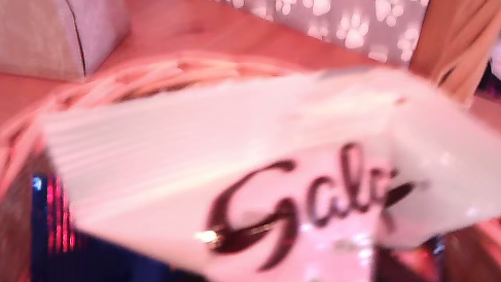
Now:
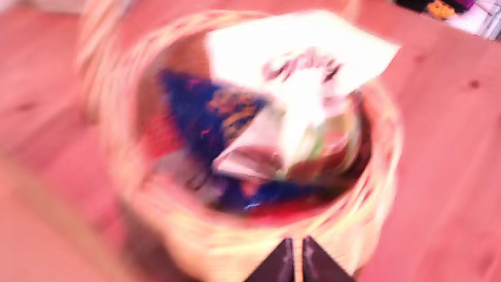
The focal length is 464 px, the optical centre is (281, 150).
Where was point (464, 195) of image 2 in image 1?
out of view
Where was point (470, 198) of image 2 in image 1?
out of view
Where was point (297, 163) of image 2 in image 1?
out of view
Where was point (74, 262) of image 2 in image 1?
out of view
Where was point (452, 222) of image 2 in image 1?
out of view
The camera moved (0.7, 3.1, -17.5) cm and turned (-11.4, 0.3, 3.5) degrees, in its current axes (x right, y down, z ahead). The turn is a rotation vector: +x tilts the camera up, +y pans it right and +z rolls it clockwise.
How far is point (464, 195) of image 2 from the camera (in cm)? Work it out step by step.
Same point in image 1: out of view, so can't triangulate
Depth ≈ 40.7 cm
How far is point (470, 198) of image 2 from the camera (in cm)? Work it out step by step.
Same point in image 1: out of view, so can't triangulate
Depth ≈ 40.5 cm
